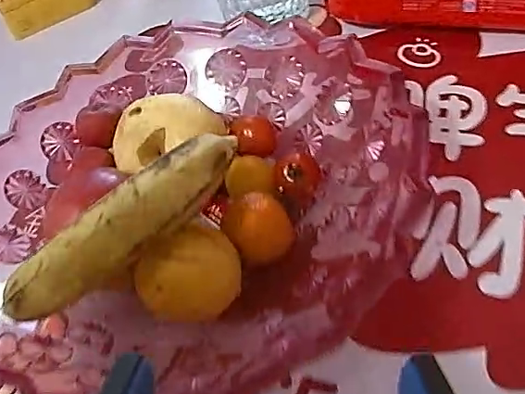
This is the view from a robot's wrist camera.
Leave the rightmost of the two items and take the other. Which one gets taken, the tangerine at (257,226) or the banana?
=> the banana
To tow the banana closer to the centre of the photo, which side of it should the rope be tied to, right or left?
=> right
